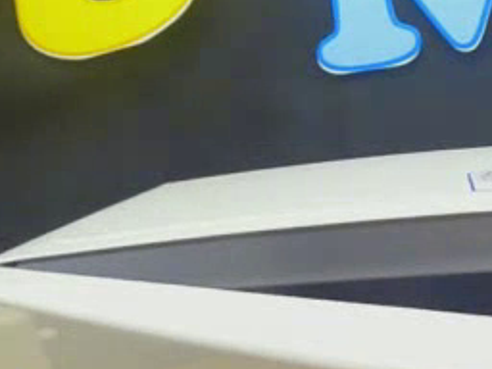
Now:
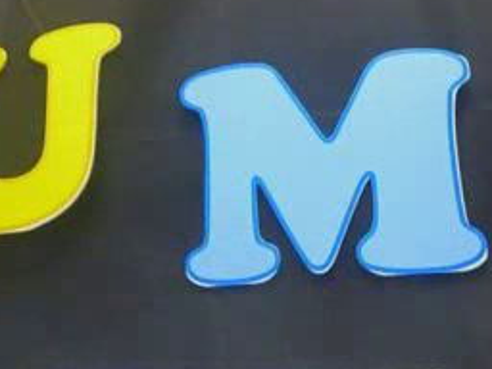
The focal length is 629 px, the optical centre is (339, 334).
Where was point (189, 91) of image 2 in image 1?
out of view
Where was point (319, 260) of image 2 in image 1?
[465, 38]
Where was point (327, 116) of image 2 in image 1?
out of view
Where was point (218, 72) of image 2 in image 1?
out of view
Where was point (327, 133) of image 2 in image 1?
out of view
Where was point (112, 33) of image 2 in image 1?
out of view
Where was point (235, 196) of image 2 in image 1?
out of view
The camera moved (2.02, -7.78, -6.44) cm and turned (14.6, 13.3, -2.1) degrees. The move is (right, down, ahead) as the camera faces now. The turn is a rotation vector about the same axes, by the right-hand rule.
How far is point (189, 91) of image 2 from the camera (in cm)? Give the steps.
Match in image 1: out of view, so can't triangulate
Depth by eye: about 68.5 cm
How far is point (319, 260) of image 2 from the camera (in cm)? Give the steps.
Match in image 1: (465, 38)
Lens distortion: too large to triangulate
Depth by eye: about 68.7 cm
